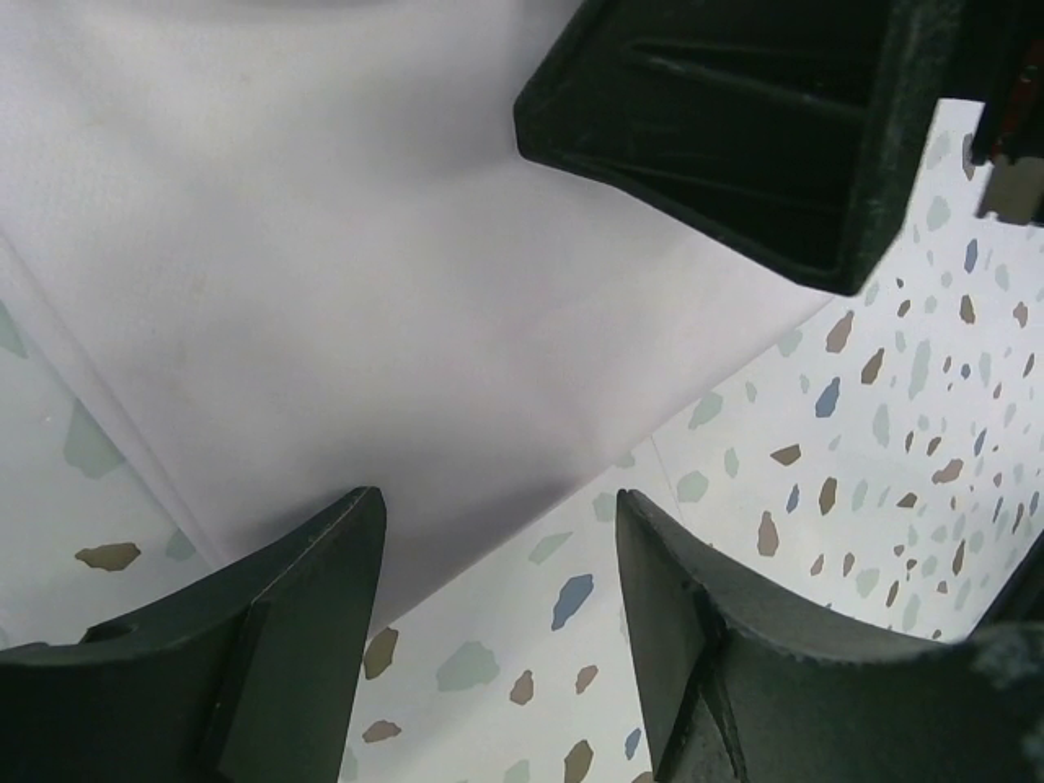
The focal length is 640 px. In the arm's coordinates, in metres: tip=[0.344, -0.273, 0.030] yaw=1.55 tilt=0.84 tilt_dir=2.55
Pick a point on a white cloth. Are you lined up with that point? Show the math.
White cloth: at (287, 253)
Where the gripper would land, going straight down: (458, 478)
Error right in the image ≈ -0.039 m
Error up in the image ≈ 0.056 m
Image right, in the arm's axes = (cos(yaw), sin(yaw)) = (cos(1.55), sin(1.55)) = (0.021, 1.000)
Image up, in the arm's axes = (-sin(yaw), cos(yaw)) = (-1.000, 0.021)
Move = error right × image right + error up × image up = -0.039 × (0.021, 1.000) + 0.056 × (-1.000, 0.021) = (-0.057, -0.038) m
New position = tip + move = (0.344, -0.273) + (-0.057, -0.038) = (0.287, -0.311) m
Distance to move = √((-0.057)² + (-0.038)²) = 0.069 m
Lined up (within 0.02 m)? 0.069 ≥ 0.02, so no
